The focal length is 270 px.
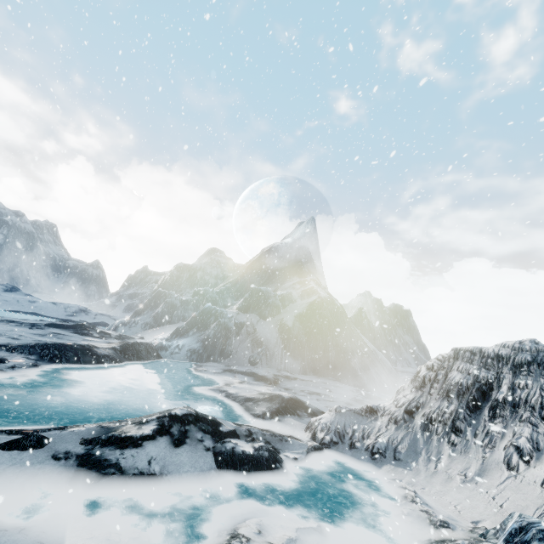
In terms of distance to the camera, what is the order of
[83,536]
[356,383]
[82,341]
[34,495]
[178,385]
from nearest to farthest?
1. [83,536]
2. [34,495]
3. [178,385]
4. [82,341]
5. [356,383]

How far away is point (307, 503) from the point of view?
22.0 ft

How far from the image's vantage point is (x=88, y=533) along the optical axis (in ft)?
14.4

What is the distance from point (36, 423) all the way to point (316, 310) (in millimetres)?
31038

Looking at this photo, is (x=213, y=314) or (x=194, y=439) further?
(x=213, y=314)

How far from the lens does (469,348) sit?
11.7 meters

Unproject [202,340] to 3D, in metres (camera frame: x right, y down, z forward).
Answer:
(-7.16, 7.07, 28.09)

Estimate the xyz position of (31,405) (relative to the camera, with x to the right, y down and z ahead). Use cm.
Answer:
(-842, 465, 950)

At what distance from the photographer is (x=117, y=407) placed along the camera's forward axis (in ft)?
35.5

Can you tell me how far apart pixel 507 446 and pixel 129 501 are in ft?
34.4

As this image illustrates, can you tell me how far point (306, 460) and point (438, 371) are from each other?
7022 mm

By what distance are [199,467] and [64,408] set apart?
21.1ft

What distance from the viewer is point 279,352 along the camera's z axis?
3034cm

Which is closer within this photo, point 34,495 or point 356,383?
point 34,495

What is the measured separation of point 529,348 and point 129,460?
13.8m

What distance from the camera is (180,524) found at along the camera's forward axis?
5.20m

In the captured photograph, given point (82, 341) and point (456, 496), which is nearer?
point (456, 496)

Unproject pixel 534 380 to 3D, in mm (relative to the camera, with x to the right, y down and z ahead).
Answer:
(9181, 3794, 9523)

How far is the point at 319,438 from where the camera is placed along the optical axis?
10.3m

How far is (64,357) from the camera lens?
1553 centimetres

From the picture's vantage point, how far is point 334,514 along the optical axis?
6465 millimetres

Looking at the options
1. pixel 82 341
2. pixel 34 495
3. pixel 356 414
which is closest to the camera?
pixel 34 495

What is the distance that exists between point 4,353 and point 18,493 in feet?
44.3
